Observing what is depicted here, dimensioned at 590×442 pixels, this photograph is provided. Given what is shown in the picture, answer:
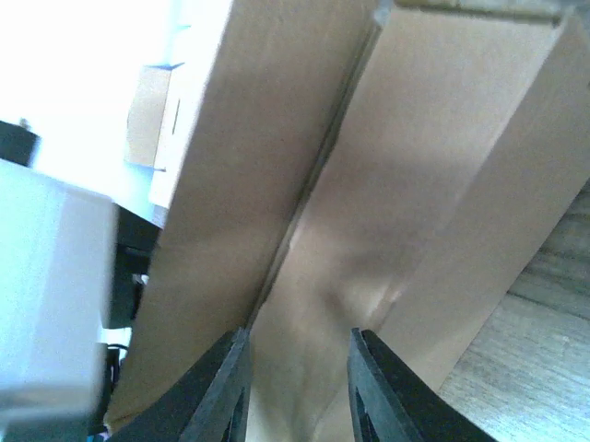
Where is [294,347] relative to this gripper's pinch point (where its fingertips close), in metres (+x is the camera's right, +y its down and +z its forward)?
(-0.001, 0.010, 0.031)

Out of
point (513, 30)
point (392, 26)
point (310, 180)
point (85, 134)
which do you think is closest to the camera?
point (513, 30)

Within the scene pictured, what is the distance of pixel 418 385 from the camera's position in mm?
64

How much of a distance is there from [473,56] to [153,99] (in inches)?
25.75

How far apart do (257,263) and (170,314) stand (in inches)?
1.45

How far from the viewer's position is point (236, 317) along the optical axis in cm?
15.0

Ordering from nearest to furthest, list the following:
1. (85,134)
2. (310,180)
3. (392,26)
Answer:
(392,26), (310,180), (85,134)

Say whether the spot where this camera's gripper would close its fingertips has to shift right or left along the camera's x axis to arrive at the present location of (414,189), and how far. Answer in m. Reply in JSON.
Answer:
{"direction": "right", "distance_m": 0.031}

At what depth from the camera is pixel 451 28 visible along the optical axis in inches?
3.66

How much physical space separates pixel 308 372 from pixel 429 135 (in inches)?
3.26

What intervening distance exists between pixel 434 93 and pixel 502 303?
0.365 feet

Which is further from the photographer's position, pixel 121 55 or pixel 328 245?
pixel 121 55

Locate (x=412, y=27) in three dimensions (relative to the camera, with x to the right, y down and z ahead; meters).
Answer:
(0.034, -0.056, 0.102)

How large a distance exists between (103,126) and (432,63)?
2.153 feet

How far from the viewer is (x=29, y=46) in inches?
21.63

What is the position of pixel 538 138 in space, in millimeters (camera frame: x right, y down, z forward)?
(65, -22, 95)

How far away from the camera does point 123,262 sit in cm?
13.0

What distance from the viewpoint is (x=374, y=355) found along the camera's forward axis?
0.077 meters

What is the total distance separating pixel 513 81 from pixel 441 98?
17mm

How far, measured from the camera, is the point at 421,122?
0.097 metres

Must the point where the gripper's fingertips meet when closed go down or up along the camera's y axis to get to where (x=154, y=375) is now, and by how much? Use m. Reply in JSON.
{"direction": "down", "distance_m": 0.025}

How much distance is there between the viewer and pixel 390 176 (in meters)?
0.103

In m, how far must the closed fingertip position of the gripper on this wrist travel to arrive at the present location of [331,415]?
0.034

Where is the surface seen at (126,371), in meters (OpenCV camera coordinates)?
(-0.060, 0.054, 0.129)

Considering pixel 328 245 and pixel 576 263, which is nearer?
pixel 328 245

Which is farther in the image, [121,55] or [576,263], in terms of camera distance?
[121,55]

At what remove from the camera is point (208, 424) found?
0.060 meters
